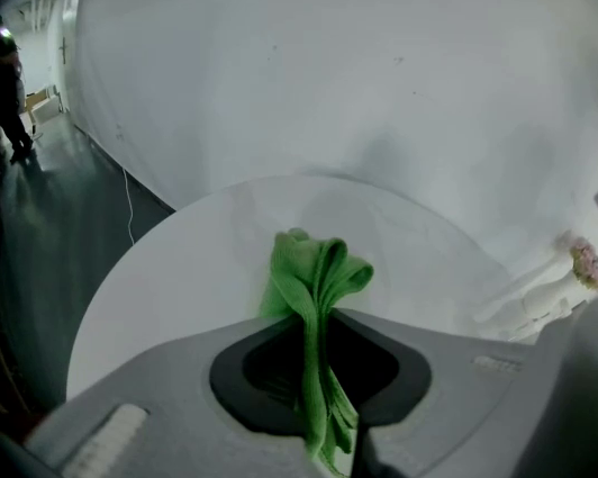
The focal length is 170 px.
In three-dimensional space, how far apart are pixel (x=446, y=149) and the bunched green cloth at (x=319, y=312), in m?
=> 0.381m
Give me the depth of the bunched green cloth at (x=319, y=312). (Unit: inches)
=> 4.1in
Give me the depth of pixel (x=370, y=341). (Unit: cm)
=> 6.6cm
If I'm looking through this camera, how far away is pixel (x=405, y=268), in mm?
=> 183mm
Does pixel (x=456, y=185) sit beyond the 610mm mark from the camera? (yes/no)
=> no
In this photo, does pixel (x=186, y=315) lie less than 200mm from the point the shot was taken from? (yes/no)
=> yes
